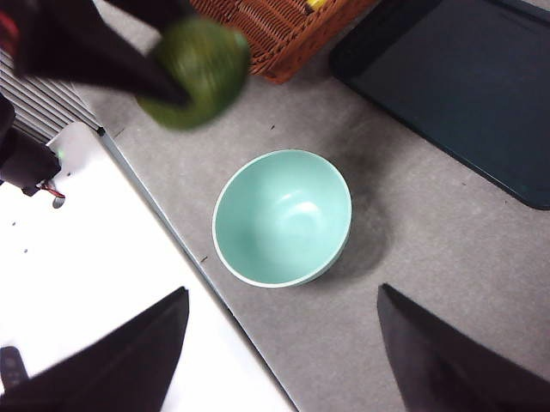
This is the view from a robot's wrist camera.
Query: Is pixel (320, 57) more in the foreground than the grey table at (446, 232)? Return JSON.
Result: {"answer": false}
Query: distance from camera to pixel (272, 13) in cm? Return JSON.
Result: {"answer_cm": 47.3}
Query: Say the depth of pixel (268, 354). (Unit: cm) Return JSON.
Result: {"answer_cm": 33.6}
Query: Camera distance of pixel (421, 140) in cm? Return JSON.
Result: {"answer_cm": 36.2}
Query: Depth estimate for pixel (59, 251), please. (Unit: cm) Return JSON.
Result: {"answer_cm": 45.4}
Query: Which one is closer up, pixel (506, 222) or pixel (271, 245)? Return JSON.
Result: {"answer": "pixel (506, 222)"}
